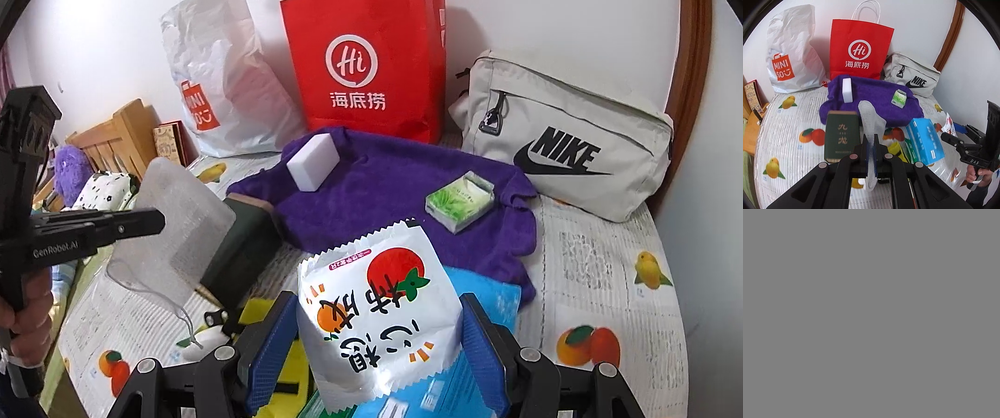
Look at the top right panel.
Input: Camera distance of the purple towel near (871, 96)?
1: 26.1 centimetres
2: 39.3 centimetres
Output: 2
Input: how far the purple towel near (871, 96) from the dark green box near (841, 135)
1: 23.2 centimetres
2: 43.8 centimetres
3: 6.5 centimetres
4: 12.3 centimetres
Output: 1
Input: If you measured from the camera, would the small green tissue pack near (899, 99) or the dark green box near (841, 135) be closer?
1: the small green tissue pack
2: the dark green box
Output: 2
